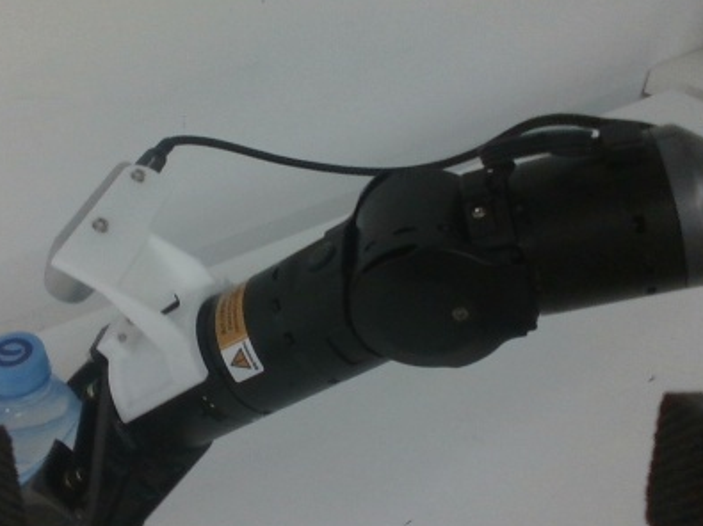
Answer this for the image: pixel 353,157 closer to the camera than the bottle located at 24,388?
no
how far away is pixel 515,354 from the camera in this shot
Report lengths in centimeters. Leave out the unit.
62.8
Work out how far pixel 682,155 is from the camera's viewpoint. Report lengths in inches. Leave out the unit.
10.2
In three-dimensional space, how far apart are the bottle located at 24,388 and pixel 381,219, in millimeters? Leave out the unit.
197
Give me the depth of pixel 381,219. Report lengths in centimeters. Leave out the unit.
28.9
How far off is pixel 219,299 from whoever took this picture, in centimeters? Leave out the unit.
35.0
